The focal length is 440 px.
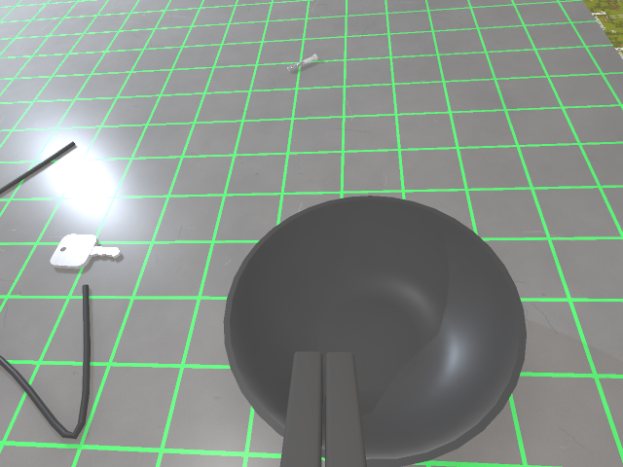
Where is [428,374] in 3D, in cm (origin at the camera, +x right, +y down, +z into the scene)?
(6.1, 7.3, 22.9)

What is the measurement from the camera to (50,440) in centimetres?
23.1

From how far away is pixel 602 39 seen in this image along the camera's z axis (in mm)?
407

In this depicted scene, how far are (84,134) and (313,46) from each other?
9.35 inches

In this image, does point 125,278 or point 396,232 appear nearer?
point 396,232

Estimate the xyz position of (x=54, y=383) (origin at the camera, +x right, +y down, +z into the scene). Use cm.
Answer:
(-14.6, 8.6, 25.0)

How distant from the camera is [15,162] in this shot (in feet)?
1.24

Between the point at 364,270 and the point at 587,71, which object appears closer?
the point at 364,270

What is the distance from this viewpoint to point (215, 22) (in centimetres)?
50.1

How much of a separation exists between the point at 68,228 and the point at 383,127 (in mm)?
255

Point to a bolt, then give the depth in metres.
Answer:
(303, 62), 0.424 metres

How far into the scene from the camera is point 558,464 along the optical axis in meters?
0.20

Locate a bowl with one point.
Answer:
(386,311)

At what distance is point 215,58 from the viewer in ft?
1.49

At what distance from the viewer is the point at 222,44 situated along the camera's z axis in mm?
470

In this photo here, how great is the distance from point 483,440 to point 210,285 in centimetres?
17.6

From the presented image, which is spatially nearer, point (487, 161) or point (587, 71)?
point (487, 161)

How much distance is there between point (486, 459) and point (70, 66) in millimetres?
518

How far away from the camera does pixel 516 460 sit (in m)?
0.20

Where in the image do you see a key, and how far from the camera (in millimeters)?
(80,251), 305 millimeters
